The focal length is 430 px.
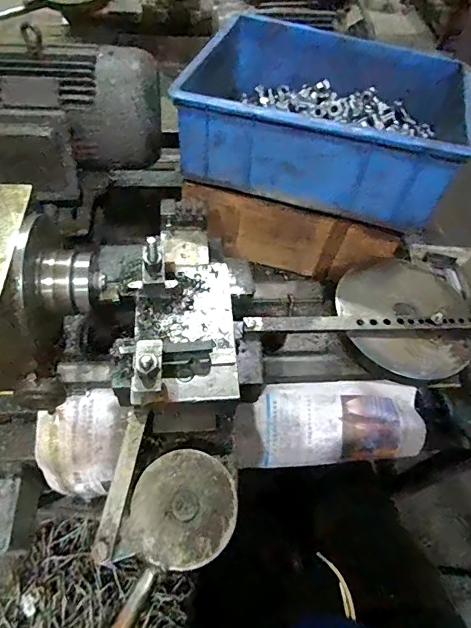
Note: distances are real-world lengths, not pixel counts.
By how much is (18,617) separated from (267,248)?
3.503 feet

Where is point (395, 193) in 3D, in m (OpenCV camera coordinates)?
(0.219, -0.166, 0.585)

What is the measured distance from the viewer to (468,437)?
67.3 cm

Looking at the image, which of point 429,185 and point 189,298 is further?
point 429,185

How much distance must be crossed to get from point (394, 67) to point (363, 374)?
1.682ft

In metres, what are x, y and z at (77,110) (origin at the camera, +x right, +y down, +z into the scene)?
(-0.236, -0.304, 0.607)

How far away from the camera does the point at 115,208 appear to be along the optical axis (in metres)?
1.018

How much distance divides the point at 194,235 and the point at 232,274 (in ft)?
0.263

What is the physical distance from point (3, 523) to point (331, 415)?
47.8 centimetres

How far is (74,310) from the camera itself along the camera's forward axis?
46.6 centimetres

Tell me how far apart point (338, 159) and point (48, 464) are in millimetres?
571

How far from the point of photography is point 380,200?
1.961 feet

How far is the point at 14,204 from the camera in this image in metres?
0.434

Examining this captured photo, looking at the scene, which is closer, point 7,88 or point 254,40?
point 7,88

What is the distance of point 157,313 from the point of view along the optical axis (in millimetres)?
494

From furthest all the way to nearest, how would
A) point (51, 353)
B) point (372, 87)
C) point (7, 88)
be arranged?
point (372, 87) → point (7, 88) → point (51, 353)

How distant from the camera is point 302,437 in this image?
626 mm

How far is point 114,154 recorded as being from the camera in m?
0.669

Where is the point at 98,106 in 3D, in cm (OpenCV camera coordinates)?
(-20.6, -31.2, 61.1)

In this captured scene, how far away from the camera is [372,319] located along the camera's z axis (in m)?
0.571

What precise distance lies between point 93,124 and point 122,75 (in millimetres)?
84

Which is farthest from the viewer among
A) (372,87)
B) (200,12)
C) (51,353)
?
(200,12)

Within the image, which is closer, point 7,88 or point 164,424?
point 164,424
